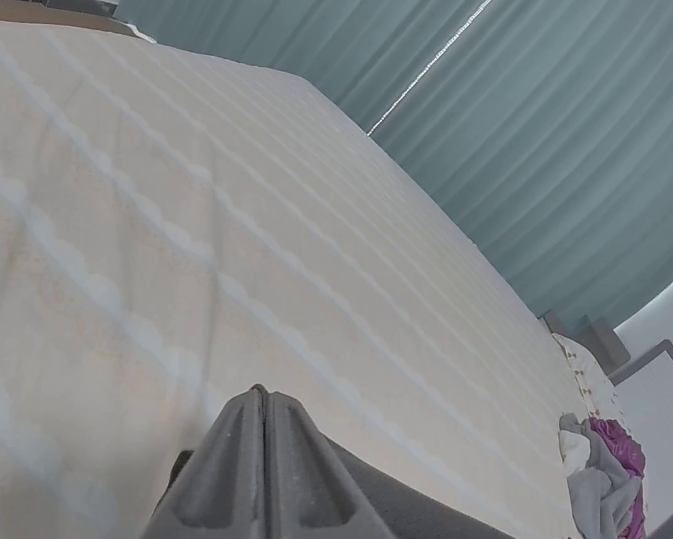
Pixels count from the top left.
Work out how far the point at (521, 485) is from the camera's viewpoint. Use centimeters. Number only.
35.2

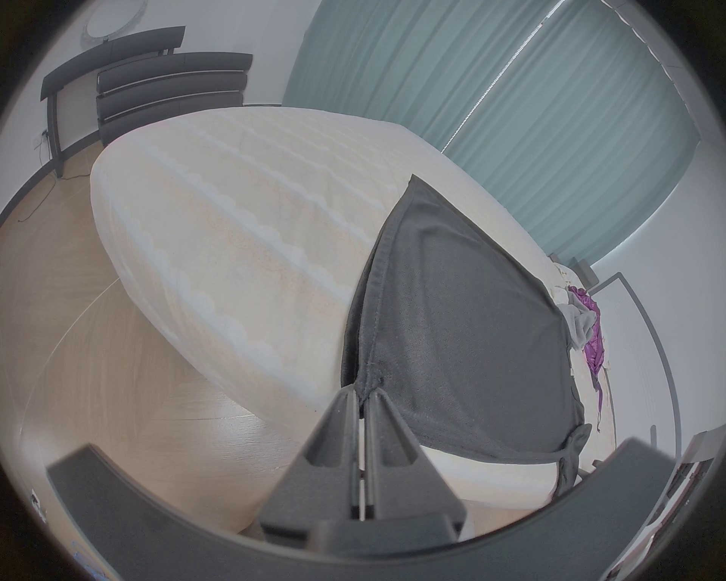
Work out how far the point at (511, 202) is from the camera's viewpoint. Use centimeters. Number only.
126.3

